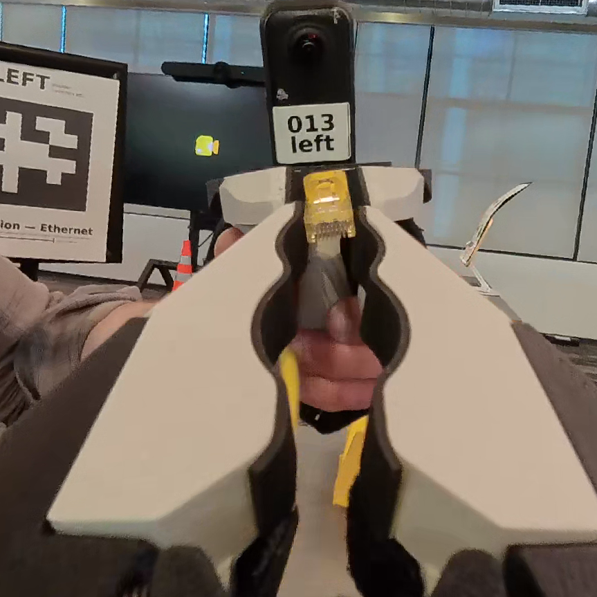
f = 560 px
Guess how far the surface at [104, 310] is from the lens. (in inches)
17.6 in
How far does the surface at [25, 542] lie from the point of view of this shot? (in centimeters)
6.5 cm
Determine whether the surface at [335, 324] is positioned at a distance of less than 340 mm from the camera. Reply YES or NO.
YES
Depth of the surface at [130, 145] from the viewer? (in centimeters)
410.4 cm
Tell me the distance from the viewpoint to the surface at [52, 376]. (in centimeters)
44.2 cm
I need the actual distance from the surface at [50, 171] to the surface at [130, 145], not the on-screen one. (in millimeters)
3507 mm
